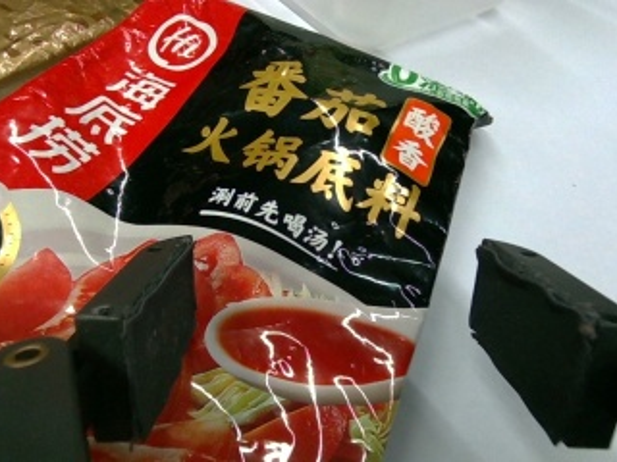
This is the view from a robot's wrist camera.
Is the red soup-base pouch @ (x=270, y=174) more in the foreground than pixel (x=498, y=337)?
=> Nope.
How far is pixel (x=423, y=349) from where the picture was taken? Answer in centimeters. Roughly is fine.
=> 13 centimeters.
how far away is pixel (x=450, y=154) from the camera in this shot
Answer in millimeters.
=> 139 millimeters.
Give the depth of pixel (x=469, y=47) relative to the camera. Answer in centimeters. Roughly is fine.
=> 24 centimeters.
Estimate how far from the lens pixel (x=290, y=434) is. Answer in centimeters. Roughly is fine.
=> 9 centimeters.
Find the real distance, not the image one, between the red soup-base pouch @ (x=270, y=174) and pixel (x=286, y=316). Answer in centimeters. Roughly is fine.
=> 4 centimeters.
